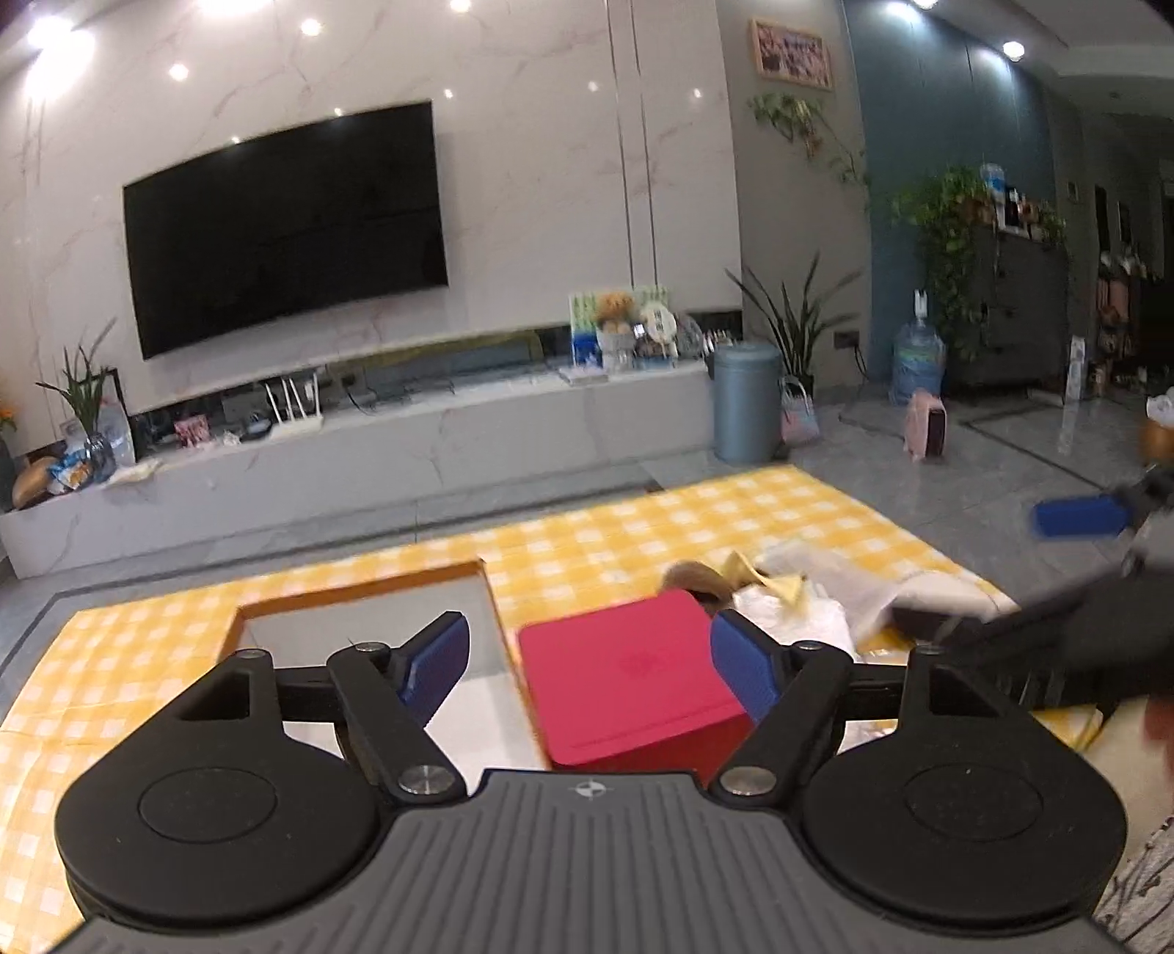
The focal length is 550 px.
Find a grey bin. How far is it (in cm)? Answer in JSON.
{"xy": [748, 398], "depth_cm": 171.9}
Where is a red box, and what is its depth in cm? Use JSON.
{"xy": [625, 687], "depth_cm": 26.8}
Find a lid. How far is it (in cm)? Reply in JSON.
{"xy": [748, 352], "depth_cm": 169.2}
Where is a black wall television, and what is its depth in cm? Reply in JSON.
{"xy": [323, 213], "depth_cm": 144.2}
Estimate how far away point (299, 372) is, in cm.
168.2
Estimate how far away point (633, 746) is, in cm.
23.1
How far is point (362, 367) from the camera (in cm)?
176.4
